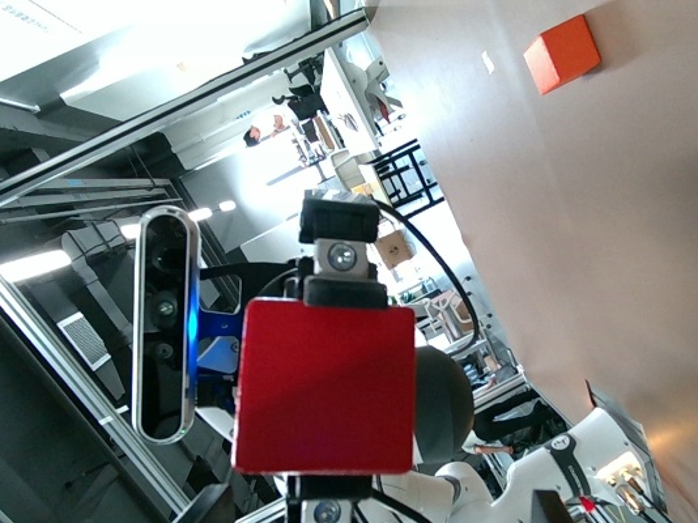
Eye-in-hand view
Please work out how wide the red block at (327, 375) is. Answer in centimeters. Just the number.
4.6
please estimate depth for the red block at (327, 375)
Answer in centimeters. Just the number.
13.5
